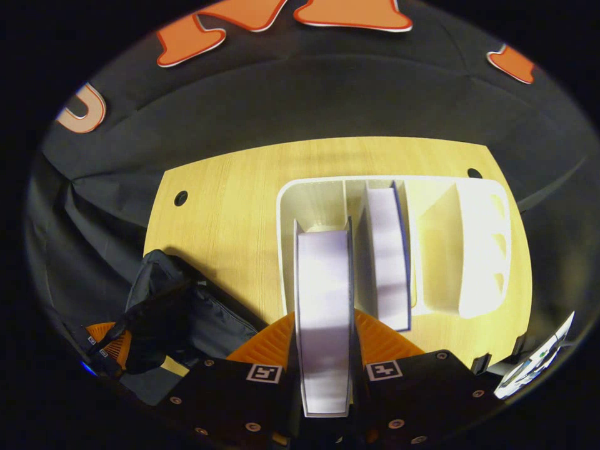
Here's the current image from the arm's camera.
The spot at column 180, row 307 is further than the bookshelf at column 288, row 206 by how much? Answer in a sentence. The gap is 61 millimetres.
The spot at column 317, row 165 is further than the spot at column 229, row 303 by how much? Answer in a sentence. The gap is 85 millimetres.
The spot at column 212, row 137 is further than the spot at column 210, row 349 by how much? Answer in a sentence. The gap is 86 millimetres.
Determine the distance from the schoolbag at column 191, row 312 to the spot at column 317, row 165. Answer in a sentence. That's roughly 504 millimetres.
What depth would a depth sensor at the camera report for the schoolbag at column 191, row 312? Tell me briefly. Roughly 378 millimetres.
